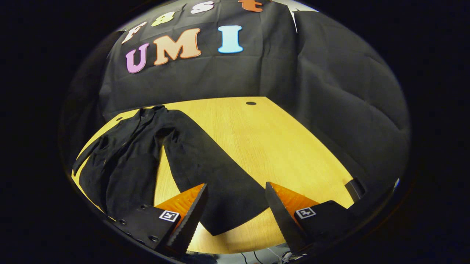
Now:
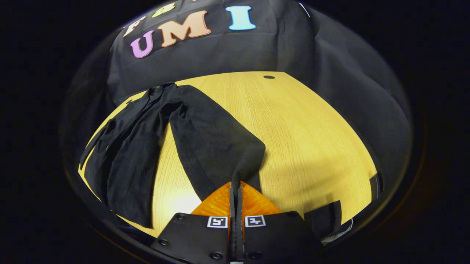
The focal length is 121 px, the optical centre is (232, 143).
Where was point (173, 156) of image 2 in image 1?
[169, 175]
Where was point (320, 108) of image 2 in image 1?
[295, 131]
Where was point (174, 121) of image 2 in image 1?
[168, 145]
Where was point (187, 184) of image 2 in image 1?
hidden
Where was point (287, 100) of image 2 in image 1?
[265, 126]
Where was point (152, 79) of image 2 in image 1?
[142, 97]
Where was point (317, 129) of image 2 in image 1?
[291, 151]
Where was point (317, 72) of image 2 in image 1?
[296, 93]
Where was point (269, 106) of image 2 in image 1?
[249, 132]
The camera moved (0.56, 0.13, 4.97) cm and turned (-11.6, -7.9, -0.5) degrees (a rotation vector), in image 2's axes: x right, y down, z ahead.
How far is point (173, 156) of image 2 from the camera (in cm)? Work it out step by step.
Match in image 1: (169, 175)
Lens distortion: too large to triangulate
Depth by eye ~ 21.7 cm
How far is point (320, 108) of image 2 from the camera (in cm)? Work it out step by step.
Match in image 1: (295, 131)
Lens distortion: too large to triangulate
Depth by eye ~ 28.8 cm
